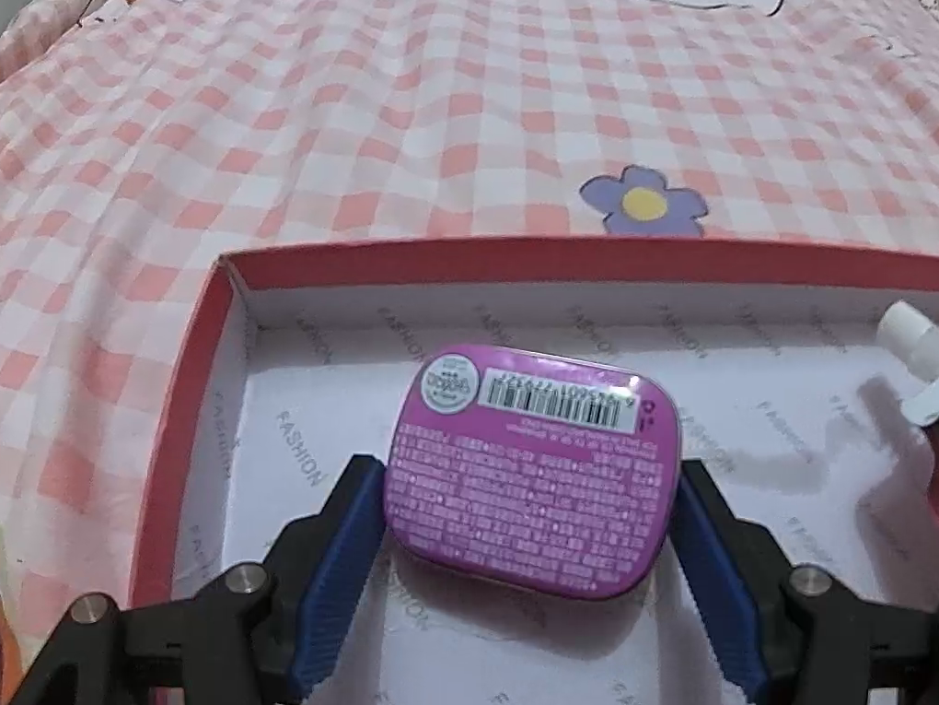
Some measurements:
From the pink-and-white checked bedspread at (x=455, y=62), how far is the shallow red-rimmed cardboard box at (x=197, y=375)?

0.212 meters

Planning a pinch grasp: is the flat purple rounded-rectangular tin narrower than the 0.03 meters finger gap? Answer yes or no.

No

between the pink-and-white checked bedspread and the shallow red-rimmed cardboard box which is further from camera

The pink-and-white checked bedspread

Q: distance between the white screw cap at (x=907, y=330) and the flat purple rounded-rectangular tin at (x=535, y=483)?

0.114 meters

